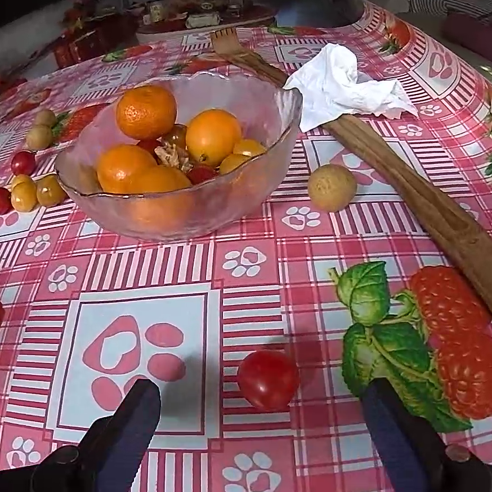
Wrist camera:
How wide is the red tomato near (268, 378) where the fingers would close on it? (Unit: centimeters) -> Around 2.1 cm
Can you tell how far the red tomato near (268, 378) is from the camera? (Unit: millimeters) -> Around 110 mm
